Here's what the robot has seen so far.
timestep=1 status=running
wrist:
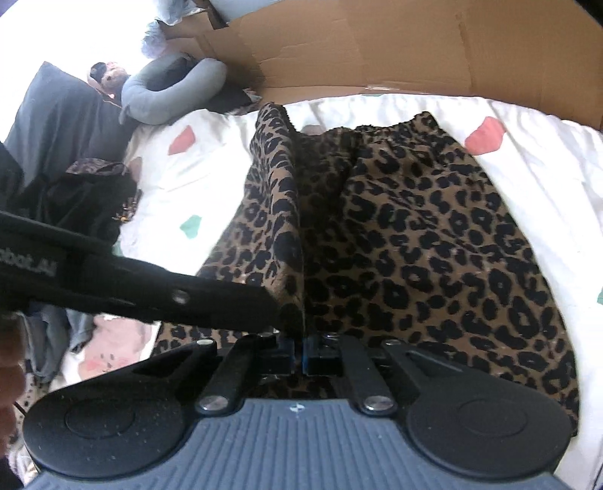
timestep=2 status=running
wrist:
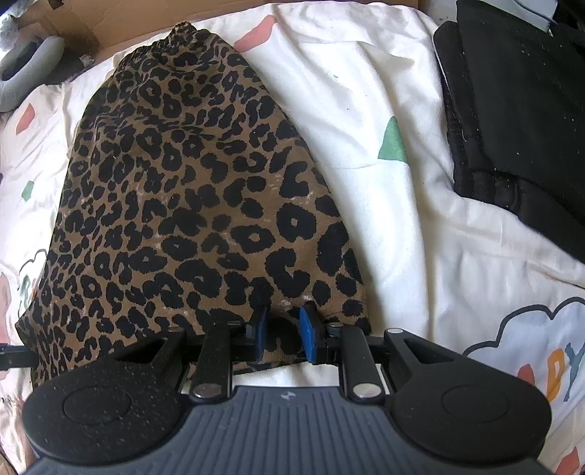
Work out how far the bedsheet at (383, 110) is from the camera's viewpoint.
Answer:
Depth: 16.2 cm.
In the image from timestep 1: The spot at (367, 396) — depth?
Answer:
Depth: 5.9 cm.
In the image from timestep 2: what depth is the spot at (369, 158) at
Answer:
16.3 cm from the camera.
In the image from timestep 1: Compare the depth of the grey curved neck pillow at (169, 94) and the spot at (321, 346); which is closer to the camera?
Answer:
The spot at (321, 346) is nearer the lens.
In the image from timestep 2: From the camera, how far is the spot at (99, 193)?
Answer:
It's 18.2 cm away.
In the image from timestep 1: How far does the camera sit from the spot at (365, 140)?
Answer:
Roughly 29.5 cm.
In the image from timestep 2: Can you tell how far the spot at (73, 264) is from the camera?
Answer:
Approximately 17.2 cm.
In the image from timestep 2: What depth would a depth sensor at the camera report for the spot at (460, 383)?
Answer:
Approximately 5.1 cm.
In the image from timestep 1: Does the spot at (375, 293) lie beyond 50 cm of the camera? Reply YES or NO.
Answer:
NO
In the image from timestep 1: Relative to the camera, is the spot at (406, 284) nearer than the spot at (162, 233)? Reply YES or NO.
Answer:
YES
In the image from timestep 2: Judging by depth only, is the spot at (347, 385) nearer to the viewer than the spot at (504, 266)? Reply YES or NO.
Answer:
YES
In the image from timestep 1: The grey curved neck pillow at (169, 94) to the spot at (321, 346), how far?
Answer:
roughly 60.0 cm
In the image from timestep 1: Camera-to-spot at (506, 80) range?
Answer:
I'd say 27.4 cm.
